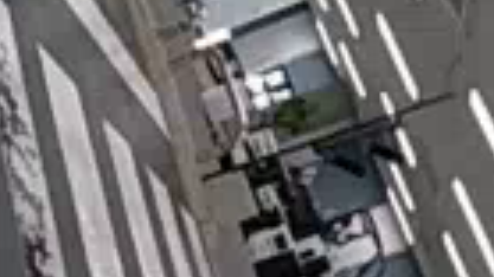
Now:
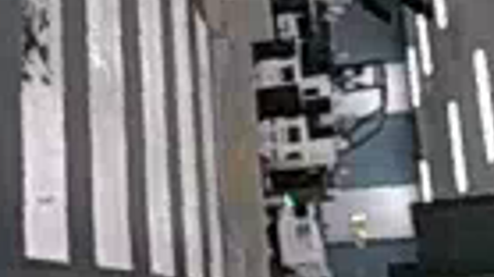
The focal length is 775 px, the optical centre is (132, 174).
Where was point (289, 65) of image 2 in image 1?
[279, 233]
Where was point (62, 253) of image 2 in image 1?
out of view
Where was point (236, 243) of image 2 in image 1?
out of view
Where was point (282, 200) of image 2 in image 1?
out of view
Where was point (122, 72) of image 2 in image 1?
out of view
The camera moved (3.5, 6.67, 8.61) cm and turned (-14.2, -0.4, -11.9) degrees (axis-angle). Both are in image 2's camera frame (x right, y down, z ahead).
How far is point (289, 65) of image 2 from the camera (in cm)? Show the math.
Same point in image 1: (279, 233)
Lens distortion: small
Corrected for the turn = (279, 233) rotated by (14.2, 0.4, 11.9) degrees = (290, 71)
Shift in y = 71 - 65 = 6 px, too small to triangulate
Depth ≈ 962.3 cm
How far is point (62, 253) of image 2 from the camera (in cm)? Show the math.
Same point in image 1: out of view, so can't triangulate
Depth ≈ 295.7 cm
